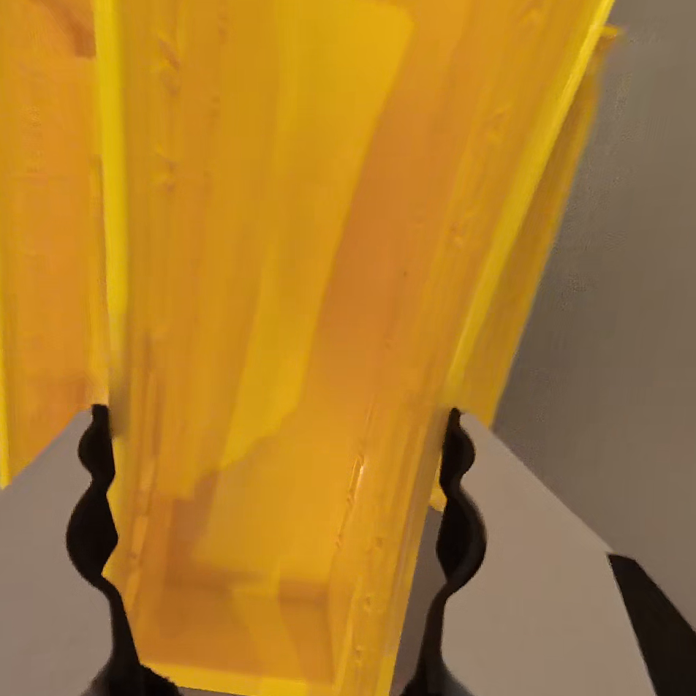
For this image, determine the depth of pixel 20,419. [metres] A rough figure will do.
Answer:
0.34 m
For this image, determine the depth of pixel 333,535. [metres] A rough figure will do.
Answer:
0.26 m
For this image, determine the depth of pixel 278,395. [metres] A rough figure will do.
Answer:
0.25 m
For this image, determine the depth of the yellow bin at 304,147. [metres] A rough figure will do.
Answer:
0.23 m
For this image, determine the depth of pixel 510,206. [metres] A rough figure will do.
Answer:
0.14 m
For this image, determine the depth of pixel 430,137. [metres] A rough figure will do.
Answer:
0.23 m
